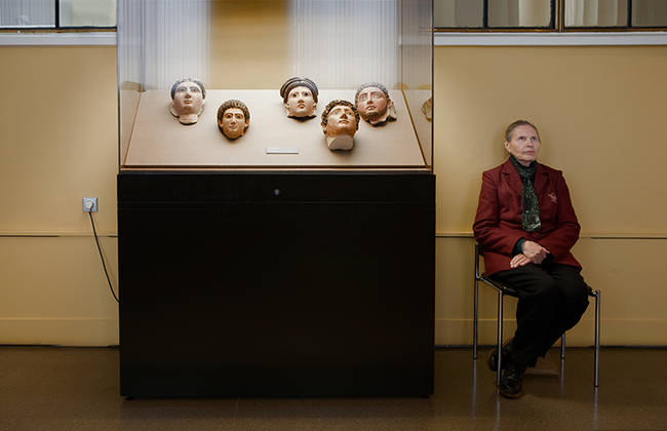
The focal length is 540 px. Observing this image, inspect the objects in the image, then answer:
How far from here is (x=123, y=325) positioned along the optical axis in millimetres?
2482

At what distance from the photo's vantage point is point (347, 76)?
2781 mm

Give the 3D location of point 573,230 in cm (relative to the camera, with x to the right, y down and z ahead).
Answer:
(129, 8, 289)

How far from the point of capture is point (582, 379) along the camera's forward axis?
9.40ft

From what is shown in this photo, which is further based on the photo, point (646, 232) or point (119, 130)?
point (646, 232)

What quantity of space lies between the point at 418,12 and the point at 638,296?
7.45ft

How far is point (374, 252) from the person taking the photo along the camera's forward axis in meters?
2.49

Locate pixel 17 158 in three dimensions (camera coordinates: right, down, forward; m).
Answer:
(-1.97, -0.36, 3.35)

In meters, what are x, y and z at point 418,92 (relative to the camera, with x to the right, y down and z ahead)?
(0.42, -0.61, 2.66)

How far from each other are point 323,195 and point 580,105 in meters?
1.93

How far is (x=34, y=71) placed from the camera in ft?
10.9

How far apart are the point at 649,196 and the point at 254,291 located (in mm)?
2567

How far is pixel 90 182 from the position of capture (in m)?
3.36

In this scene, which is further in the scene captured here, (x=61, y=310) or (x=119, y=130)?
(x=61, y=310)

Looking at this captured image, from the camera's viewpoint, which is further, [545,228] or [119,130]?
[545,228]

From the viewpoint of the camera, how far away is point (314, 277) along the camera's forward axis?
2.49 meters

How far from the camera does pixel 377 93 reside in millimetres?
2691

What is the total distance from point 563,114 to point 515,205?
884 millimetres

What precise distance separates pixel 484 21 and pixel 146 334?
8.79 ft

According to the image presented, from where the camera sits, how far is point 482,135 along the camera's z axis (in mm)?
3383

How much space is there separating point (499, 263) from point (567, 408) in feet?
2.47
